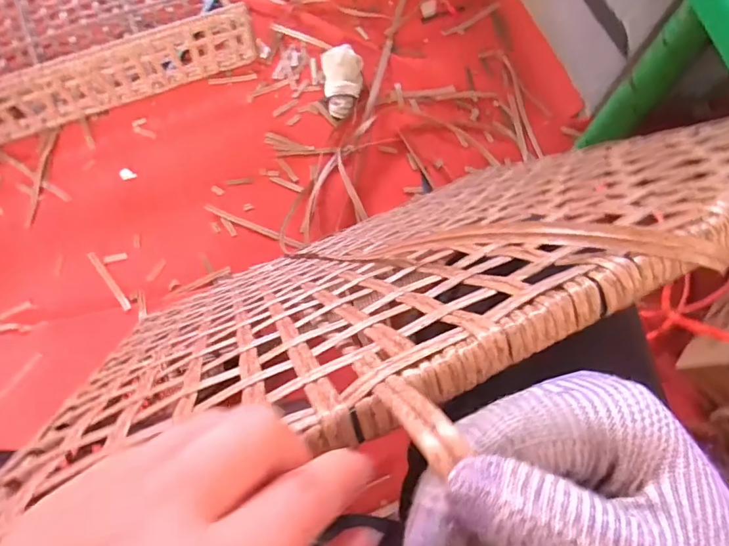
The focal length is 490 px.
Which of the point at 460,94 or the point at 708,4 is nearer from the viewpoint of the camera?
the point at 708,4

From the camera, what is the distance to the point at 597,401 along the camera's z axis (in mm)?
149

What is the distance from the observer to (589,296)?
0.216 meters

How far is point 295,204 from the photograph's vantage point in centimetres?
92.5

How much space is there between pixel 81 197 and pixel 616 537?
1039 millimetres

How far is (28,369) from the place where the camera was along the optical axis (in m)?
0.820

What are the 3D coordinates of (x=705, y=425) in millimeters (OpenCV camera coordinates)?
(549, 246, 782)

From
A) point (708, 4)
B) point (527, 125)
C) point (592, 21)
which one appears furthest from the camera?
point (527, 125)

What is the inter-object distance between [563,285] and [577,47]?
0.899 metres

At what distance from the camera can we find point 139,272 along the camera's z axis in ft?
2.888

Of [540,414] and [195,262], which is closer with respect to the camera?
[540,414]

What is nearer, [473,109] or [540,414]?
[540,414]

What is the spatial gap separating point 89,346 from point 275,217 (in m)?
0.390

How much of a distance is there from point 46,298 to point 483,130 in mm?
887

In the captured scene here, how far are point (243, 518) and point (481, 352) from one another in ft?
0.384

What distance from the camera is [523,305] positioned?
0.219 m

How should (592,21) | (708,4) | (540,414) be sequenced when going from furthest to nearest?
(592,21)
(708,4)
(540,414)

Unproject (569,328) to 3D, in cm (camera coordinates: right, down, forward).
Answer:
(9.1, 2.5, 21.5)

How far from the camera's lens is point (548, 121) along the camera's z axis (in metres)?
0.990

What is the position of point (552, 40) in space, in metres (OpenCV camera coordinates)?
(0.390, -0.482, 1.007)

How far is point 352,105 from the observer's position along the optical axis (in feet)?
3.258

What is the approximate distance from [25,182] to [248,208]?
1.467ft

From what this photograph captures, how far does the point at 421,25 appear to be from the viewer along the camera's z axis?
1111 mm
